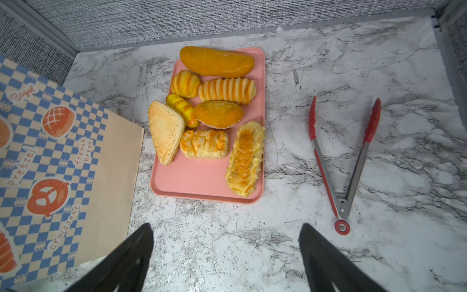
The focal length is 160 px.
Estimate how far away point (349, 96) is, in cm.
36.5
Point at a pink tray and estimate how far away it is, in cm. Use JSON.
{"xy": [192, 178], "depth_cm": 38.4}
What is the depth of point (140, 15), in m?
0.54
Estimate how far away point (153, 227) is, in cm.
37.3
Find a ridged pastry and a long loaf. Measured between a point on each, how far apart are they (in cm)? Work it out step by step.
Ridged pastry: pixel (245, 159), depth ≈ 32.6 cm
Long loaf: pixel (236, 90), depth ≈ 38.5 cm
Difference across the image ≈ 14.7 cm
Depth difference = 38.5 - 32.6 = 5.9 cm
Total distance = √(difference across the image² + depth difference²) = √(14.7² + 5.9²) = 15.8 cm
